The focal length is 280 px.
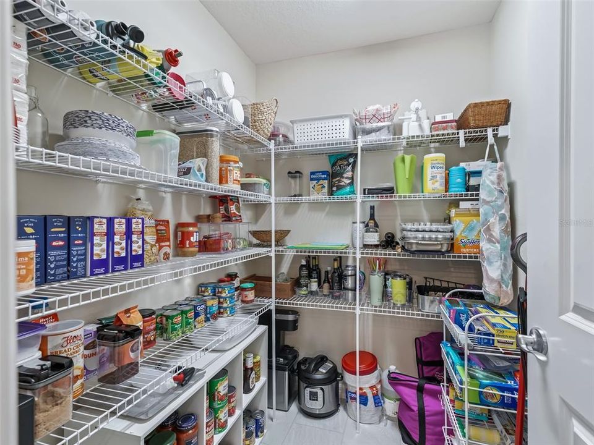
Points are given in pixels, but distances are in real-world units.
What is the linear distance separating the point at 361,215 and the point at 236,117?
1132 millimetres

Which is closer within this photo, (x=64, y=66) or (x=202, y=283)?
(x=64, y=66)

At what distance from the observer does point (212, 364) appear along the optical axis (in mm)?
1297

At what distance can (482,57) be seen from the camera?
6.16 ft

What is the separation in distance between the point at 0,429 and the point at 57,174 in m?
0.87

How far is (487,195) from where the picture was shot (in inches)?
57.0

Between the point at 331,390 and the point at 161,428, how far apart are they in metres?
1.17

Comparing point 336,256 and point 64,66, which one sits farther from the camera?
point 336,256

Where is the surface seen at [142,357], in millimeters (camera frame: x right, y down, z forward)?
(-583, 511, 1041)

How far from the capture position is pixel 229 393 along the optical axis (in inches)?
55.9

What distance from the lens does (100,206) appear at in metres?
1.10

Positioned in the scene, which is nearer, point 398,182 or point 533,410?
point 533,410

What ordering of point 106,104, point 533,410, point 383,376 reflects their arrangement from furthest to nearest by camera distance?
point 383,376
point 106,104
point 533,410

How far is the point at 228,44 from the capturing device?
1.99m

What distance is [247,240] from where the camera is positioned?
205cm

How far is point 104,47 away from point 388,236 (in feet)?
5.86

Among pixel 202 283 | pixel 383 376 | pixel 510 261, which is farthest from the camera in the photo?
pixel 383 376

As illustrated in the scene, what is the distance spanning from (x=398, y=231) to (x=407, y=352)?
89 centimetres

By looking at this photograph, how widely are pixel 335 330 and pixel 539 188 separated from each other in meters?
1.82

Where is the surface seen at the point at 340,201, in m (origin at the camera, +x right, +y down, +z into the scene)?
(0.34, -0.17, 2.14)

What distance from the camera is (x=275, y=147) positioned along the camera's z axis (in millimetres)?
2033

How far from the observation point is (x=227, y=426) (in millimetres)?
1352

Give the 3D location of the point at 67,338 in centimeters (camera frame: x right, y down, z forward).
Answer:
(-62, 32, 75)
